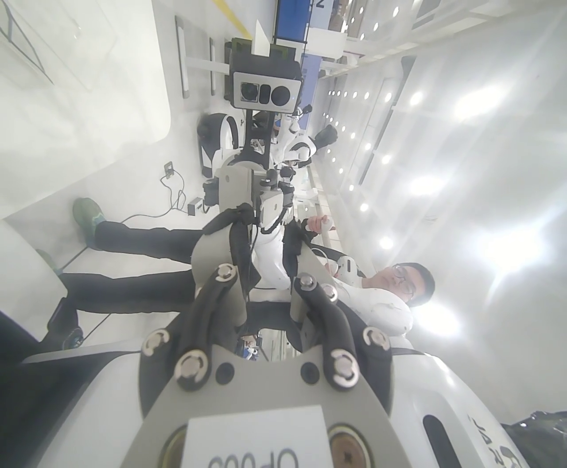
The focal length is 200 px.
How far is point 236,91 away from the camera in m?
0.18

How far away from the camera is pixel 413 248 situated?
422.2 centimetres

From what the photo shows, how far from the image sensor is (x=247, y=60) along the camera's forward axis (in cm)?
16.8

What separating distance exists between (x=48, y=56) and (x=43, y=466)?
0.44 metres

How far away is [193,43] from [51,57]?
2031mm

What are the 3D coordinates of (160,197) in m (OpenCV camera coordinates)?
(-0.906, -0.278, 1.587)

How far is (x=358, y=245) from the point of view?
217.64 inches

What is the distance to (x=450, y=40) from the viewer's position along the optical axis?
12.632 ft

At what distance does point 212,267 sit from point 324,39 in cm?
685.9

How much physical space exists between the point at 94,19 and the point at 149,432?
17.37 inches

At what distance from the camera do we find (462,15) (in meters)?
3.46

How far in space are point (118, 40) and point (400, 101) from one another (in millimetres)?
6287

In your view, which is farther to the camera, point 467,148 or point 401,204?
point 401,204

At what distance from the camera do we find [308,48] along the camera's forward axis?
494.2 cm

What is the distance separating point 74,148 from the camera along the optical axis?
0.856 feet

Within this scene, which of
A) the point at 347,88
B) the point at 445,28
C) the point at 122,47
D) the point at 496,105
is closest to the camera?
the point at 122,47

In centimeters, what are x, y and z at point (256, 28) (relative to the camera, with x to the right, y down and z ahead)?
(-11.0, -139.3, 134.9)

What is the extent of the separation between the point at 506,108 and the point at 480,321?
340.8 cm

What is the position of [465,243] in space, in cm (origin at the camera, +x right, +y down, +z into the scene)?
(337.8, 19.3, 345.2)

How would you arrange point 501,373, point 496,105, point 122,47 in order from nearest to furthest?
1. point 122,47
2. point 501,373
3. point 496,105

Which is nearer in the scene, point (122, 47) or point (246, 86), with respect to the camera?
point (246, 86)

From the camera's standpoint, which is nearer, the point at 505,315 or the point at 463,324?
the point at 505,315

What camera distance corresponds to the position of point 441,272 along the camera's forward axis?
372.9 cm
